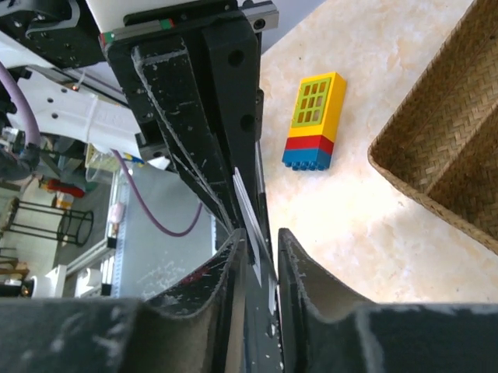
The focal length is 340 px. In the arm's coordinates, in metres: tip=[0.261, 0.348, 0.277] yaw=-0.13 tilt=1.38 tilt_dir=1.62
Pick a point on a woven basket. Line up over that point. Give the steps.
Woven basket: pixel (485, 148)
Where the gripper would land: (441, 295)
Offset right in the image ≈ 0.075 m
Offset up in the image ≈ 0.127 m
Image right, in the arm's axes = (cos(yaw), sin(yaw)) = (cos(-0.13), sin(-0.13)) = (0.992, -0.130)
Image up, in the arm's axes = (-sin(yaw), cos(yaw)) = (0.130, 0.992)
Move = offset right × image right + offset up × image up = 0.075 × (0.992, -0.130) + 0.127 × (0.130, 0.992) = (0.091, 0.116) m
New position = tip + move = (0.261, 0.348) + (0.091, 0.116) = (0.352, 0.464) m
Length of the move = √(0.091² + 0.116²) = 0.147 m
Lined up before moving (within 0.02 m)? 0.147 ≥ 0.02, so no
